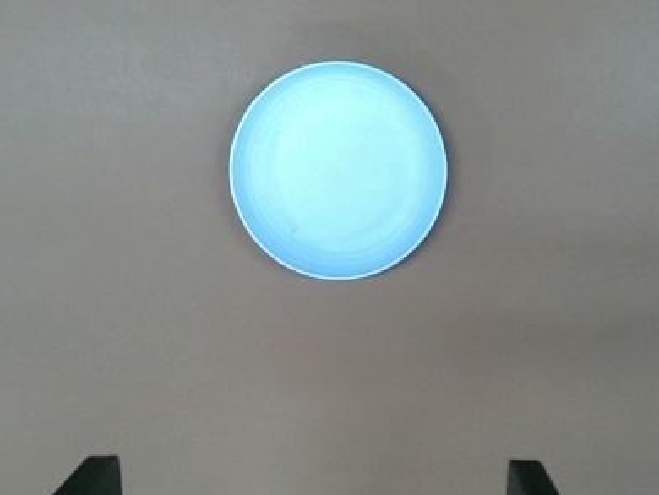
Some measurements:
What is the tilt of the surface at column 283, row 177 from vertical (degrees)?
About 87°
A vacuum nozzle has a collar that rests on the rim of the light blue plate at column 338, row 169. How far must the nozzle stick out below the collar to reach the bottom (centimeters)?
About 1.3 centimetres
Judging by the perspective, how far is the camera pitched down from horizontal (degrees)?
About 80°
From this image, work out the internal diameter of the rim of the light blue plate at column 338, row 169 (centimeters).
About 18.4 centimetres
